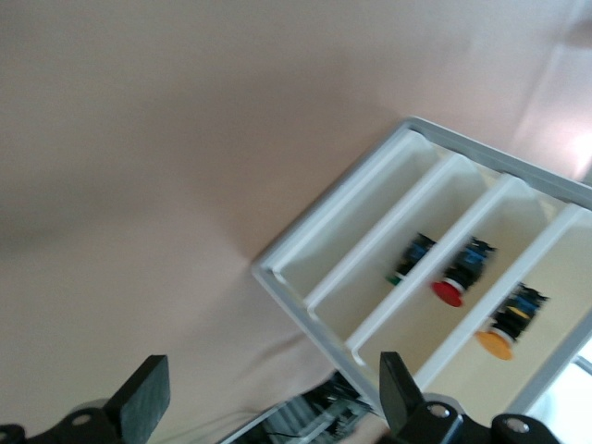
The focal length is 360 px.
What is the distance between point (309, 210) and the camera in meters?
0.442

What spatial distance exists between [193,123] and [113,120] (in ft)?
0.200

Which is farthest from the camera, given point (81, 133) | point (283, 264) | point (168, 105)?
point (283, 264)

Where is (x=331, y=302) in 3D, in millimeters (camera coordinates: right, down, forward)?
(37, 88, 411)

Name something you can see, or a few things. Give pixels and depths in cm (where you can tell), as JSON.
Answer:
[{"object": "button", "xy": [509, 326], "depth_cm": 36.7}, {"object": "green cap", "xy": [396, 278]}, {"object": "red cap", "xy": [450, 292], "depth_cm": 39.0}]

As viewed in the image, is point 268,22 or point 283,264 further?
point 283,264

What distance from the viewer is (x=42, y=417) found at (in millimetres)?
371

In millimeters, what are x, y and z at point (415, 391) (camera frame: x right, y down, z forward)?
(38, 54, 117)

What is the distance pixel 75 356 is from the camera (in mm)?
353

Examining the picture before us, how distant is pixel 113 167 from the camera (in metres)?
0.274

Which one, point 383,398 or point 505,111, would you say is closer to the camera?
point 383,398

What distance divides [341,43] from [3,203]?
306 mm

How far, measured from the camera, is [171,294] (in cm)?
38.6

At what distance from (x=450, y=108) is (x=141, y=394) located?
1.749ft

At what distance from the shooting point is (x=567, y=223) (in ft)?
1.065

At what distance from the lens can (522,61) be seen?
0.571m

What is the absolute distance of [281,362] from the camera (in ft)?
2.120

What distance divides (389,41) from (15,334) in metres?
0.447
